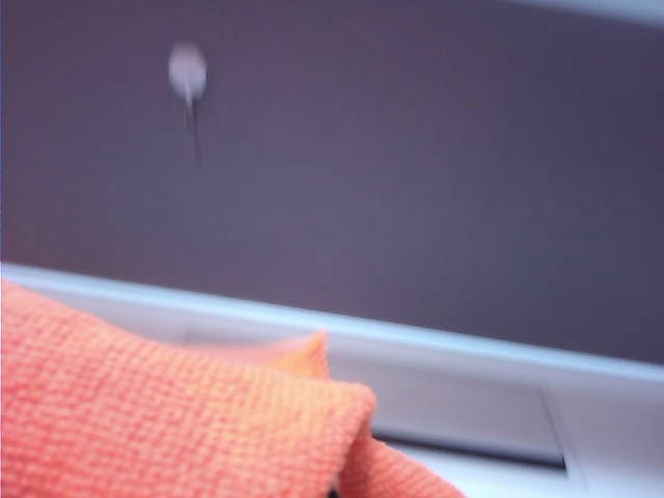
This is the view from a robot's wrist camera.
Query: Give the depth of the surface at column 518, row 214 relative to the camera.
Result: 17 in
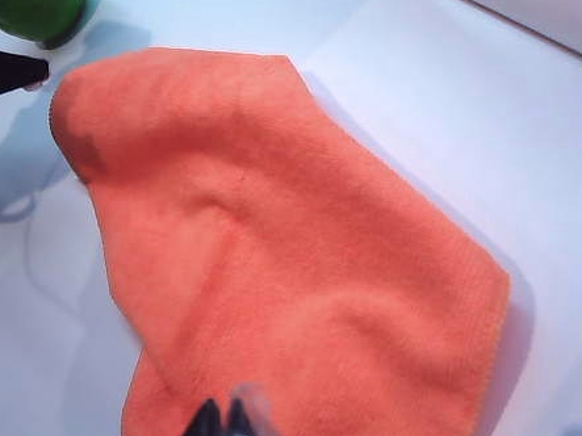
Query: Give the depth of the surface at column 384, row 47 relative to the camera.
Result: 13 in
